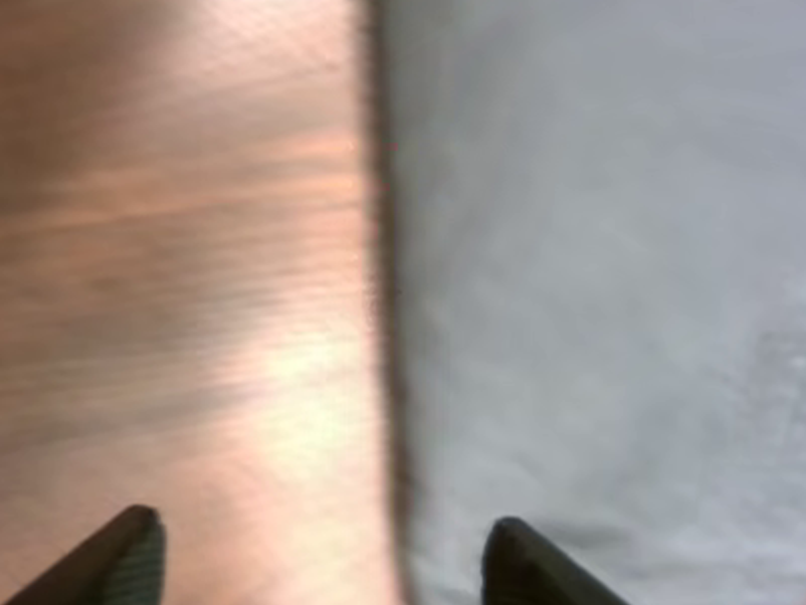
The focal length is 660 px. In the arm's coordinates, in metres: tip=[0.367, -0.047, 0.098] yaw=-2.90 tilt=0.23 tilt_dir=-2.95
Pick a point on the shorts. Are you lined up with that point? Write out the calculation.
Shorts: pixel (648, 248)
Spot straight below the gripper: (240, 261)
Offset right in the image: about 0.139 m
Offset up in the image: about -0.006 m
Image right, in the arm's axes = (cos(yaw), sin(yaw)) = (cos(-2.90), sin(-2.90)) = (-0.971, -0.239)
Image up, in the arm's axes = (-sin(yaw), cos(yaw)) = (0.239, -0.971)
Move = offset right * image right + offset up * image up = 0.139 * (-0.971, -0.239) + (-0.006) * (0.239, -0.971) = (-0.136, -0.027) m
Target = tip + move = (0.367, -0.047) + (-0.136, -0.027) = (0.231, -0.074) m
Distance to move = sqrt((-0.136)^2 + (-0.027)^2) = 0.139 m
Lined up (within 0.02 m)? 0.139 >= 0.02, so no
